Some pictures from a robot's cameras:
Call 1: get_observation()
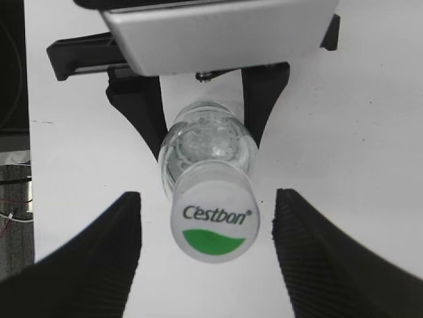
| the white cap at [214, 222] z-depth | 112mm. |
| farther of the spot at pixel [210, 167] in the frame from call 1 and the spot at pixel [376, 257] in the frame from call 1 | The spot at pixel [210, 167] in the frame from call 1. |
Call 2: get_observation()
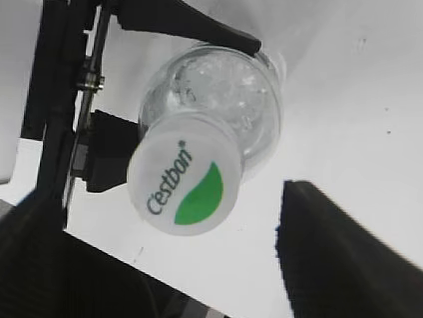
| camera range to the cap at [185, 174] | 135mm. |
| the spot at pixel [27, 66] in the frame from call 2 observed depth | 137mm. |
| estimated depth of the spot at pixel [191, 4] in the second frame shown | 290mm. |
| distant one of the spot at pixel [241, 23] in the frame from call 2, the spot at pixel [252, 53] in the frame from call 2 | The spot at pixel [241, 23] in the frame from call 2. |
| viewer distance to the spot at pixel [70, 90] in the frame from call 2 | 195mm. |
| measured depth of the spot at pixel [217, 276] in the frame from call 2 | 344mm. |
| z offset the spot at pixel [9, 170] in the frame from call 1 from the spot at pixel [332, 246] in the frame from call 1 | 895mm. |
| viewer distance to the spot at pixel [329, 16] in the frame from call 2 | 282mm. |
